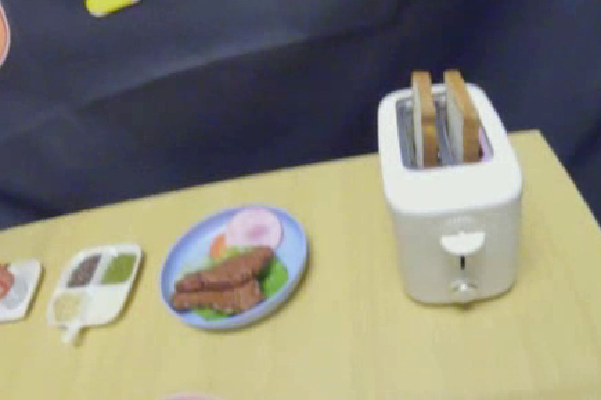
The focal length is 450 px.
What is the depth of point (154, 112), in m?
0.709
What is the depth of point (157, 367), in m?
0.475
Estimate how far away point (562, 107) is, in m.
0.713
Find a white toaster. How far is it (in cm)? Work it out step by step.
Location: (450, 198)
Edges: (388, 202), (520, 185)
Size in the image = sqrt((520 - 388)^2 + (202 - 185)^2) = 133 px
Real size: about 11.4 cm
Depth = focal length * real size / size in the image = 450 * 11.4 / 133 = 38.6 cm
